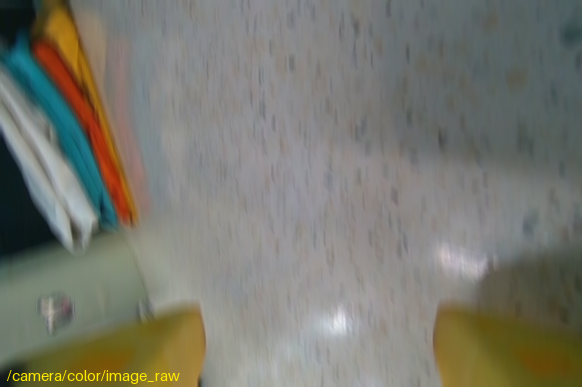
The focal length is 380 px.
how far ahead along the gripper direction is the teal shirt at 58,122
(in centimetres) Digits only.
28.8

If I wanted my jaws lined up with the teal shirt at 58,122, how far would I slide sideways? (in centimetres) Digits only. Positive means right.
-25.1

